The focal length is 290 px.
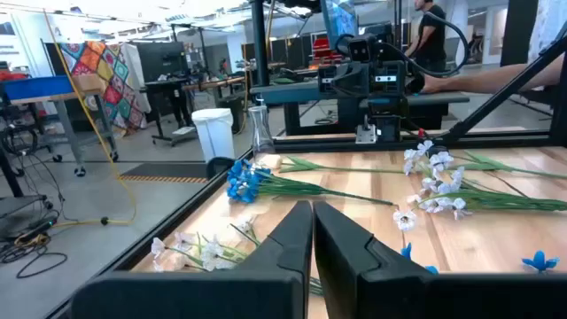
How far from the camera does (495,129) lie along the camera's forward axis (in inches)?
28.18

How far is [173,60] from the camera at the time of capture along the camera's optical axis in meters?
4.099

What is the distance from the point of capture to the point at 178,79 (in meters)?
4.140

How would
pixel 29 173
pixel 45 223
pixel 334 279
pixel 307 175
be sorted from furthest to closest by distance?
1. pixel 29 173
2. pixel 45 223
3. pixel 307 175
4. pixel 334 279

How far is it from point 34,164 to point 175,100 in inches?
80.32

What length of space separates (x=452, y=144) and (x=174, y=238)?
0.637 metres

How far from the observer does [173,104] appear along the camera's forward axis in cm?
464.2

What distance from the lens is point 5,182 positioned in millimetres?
3110

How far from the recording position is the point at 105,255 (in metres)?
1.855

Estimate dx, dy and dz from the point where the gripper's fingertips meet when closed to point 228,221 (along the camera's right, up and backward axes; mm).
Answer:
(-107, -81, -370)

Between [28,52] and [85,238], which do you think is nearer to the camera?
[85,238]

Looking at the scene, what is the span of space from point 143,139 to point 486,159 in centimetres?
513.8

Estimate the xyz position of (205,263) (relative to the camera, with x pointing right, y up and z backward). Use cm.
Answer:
(-9.7, -12.3, -34.7)

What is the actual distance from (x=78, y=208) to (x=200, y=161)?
1.297 m

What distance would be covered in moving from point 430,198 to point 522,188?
16.0cm

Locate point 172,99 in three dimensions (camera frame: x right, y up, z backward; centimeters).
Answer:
(-184.0, 101.1, -462.1)

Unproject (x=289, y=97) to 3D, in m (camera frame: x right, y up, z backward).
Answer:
(0.012, 0.250, -1.118)

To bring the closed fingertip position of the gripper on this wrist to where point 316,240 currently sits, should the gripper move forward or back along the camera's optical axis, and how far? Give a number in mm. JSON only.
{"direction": "back", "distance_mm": 19}

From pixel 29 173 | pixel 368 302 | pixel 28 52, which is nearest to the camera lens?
pixel 368 302

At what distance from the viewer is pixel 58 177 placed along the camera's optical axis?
341.0cm

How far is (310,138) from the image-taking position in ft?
2.760

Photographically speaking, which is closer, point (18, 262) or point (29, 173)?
point (18, 262)

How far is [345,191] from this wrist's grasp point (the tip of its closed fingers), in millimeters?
441

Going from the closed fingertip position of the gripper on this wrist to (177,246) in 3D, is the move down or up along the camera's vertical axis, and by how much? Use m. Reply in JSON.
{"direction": "down", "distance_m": 0.106}

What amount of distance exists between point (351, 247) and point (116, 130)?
590.9 centimetres

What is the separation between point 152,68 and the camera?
4021mm
